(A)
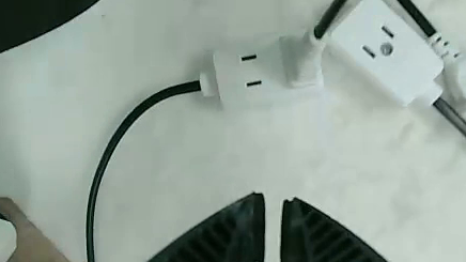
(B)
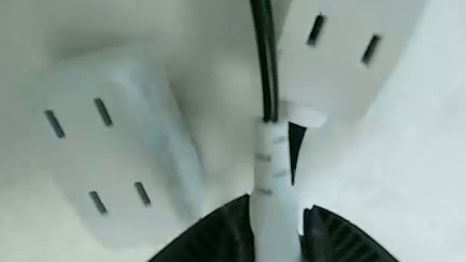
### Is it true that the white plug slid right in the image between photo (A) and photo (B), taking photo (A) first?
No.

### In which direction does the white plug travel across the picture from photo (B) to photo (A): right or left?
Right.

